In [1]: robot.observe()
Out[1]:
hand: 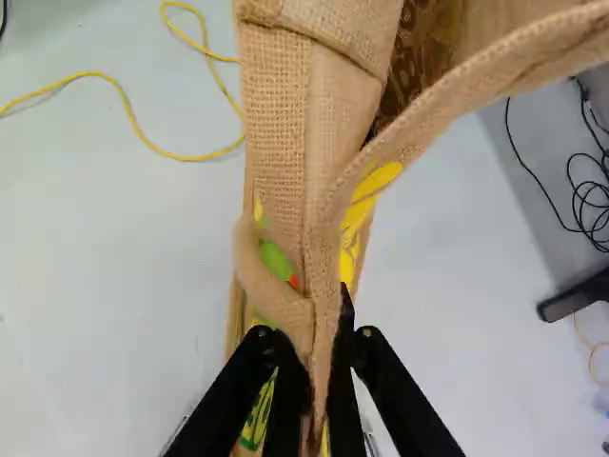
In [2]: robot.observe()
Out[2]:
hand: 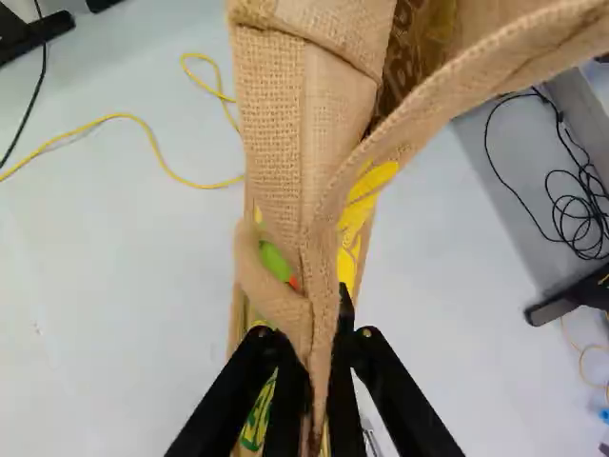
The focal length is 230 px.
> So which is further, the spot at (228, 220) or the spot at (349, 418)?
The spot at (228, 220).
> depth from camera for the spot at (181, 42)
Roughly 35.7 in.
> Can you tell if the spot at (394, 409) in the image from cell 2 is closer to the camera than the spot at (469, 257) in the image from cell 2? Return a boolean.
True
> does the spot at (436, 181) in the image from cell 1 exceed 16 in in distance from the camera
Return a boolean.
True
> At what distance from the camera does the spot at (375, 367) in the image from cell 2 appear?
Roughly 4.3 in.
